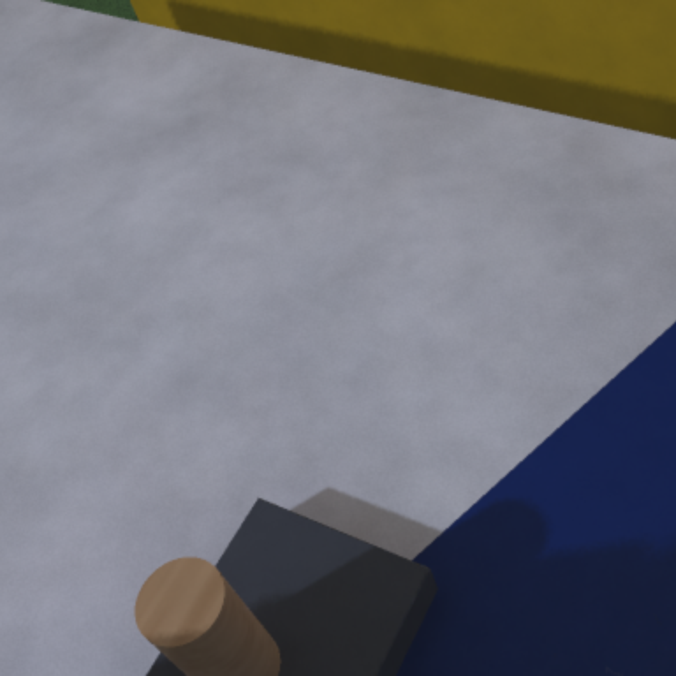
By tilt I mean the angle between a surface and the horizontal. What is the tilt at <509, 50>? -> 90 degrees
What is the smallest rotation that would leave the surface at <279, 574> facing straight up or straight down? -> 0 degrees
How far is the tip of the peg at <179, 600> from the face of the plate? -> 5 cm
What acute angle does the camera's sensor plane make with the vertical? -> 50 degrees
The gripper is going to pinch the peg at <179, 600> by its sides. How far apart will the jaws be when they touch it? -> 2 cm
